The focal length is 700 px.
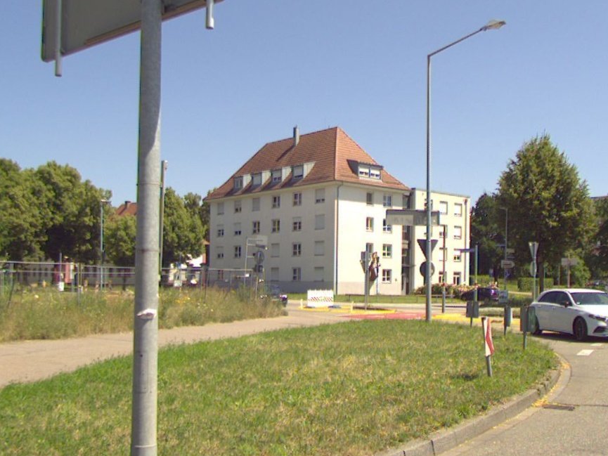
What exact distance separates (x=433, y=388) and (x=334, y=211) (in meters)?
65.2

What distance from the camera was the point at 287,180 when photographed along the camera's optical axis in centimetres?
7986

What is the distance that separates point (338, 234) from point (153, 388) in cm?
6384

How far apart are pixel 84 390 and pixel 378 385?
156 inches

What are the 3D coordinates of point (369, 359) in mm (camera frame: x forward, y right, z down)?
(12824, 1202, 2346)

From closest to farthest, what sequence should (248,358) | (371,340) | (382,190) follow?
1. (248,358)
2. (371,340)
3. (382,190)

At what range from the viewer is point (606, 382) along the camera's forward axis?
10500 millimetres

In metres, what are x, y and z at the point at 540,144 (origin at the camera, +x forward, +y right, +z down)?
(51.31, 16.85, -5.70)

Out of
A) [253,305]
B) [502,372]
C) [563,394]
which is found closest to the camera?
[563,394]

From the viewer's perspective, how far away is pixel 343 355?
13210 mm

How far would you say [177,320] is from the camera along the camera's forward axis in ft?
74.1

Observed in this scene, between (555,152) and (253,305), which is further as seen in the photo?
(555,152)

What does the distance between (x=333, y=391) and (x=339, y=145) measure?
229 feet

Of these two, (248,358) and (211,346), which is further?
(211,346)

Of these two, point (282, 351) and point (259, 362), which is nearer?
point (259, 362)

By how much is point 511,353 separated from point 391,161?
6511 centimetres

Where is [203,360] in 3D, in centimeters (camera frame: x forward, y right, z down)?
(1286, -189, 239)

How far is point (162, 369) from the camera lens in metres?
11.4

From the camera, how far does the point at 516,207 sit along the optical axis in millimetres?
51224

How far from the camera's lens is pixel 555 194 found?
4814 centimetres

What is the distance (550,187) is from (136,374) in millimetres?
42600

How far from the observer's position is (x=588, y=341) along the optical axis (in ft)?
60.1

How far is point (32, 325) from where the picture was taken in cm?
1706
